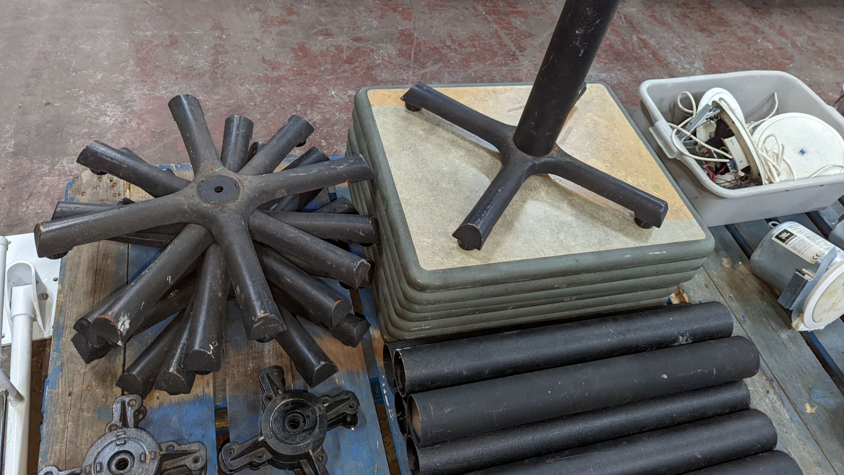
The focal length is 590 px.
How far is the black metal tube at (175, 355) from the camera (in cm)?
119.5
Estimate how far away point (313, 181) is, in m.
1.368
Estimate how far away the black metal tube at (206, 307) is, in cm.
117.9
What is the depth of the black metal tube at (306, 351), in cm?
129.7
